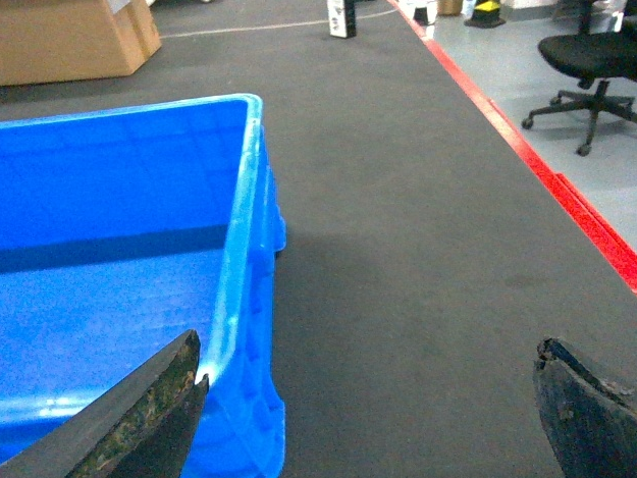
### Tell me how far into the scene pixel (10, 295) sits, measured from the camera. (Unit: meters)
0.47 meters

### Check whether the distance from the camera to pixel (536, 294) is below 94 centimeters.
yes

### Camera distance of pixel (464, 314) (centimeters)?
40 centimeters

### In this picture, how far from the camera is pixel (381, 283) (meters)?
0.44 meters

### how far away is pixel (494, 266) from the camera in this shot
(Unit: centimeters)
44 centimeters

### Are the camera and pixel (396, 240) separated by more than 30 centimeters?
yes

